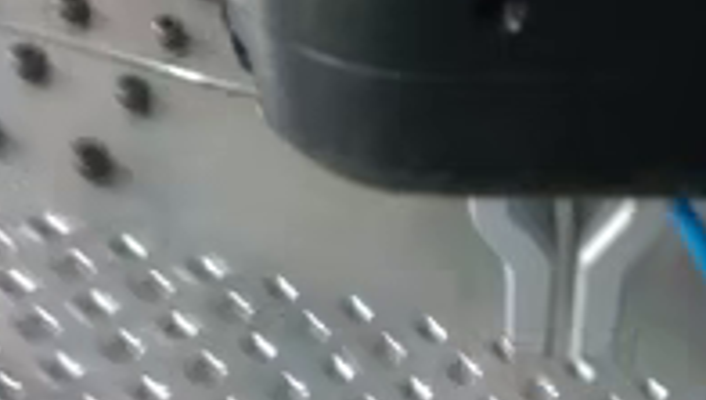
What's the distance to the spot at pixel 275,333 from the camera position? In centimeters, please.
Relative to the camera, the spot at pixel 275,333 sits at a depth of 27.8 centimeters.
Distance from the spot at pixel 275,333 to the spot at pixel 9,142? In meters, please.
The estimated distance from the spot at pixel 275,333 to the spot at pixel 9,142 is 0.094 meters.
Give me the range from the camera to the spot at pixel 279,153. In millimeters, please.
Looking through the camera, the spot at pixel 279,153 is about 324 millimeters away.
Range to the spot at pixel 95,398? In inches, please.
The camera is separated from the spot at pixel 95,398 by 10.2 inches.
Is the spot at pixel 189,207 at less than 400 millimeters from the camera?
Yep
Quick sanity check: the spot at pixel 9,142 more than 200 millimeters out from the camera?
Yep
